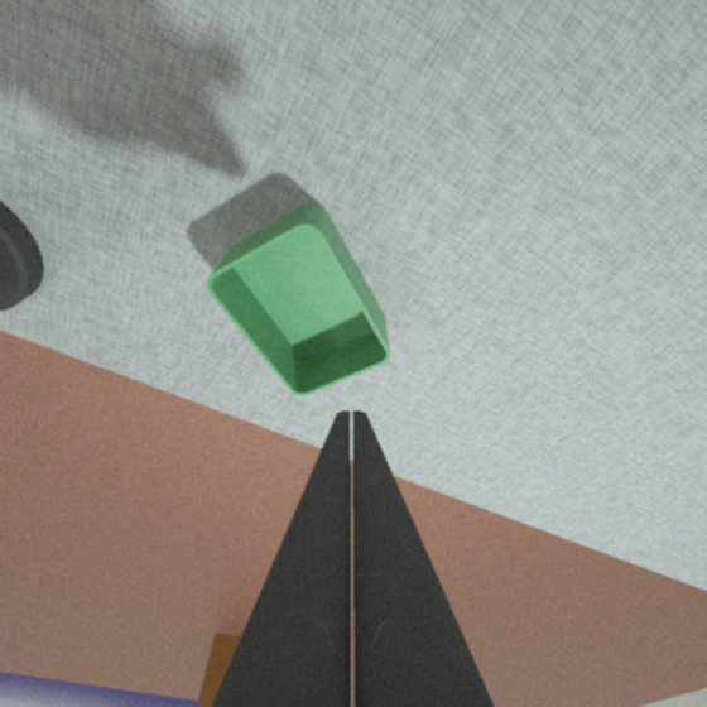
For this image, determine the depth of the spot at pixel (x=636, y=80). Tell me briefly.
The camera is separated from the spot at pixel (x=636, y=80) by 0.211 m.

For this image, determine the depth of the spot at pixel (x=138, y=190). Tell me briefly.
The camera is separated from the spot at pixel (x=138, y=190) by 0.246 m.

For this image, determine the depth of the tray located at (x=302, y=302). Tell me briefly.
The camera is separated from the tray located at (x=302, y=302) by 0.289 m.

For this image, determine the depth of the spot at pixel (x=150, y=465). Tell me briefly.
The camera is separated from the spot at pixel (x=150, y=465) by 1.529 m.

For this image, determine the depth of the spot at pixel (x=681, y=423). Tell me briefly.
The camera is separated from the spot at pixel (x=681, y=423) by 0.366 m.

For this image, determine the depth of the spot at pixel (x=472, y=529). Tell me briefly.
The camera is separated from the spot at pixel (x=472, y=529) by 1.792 m.

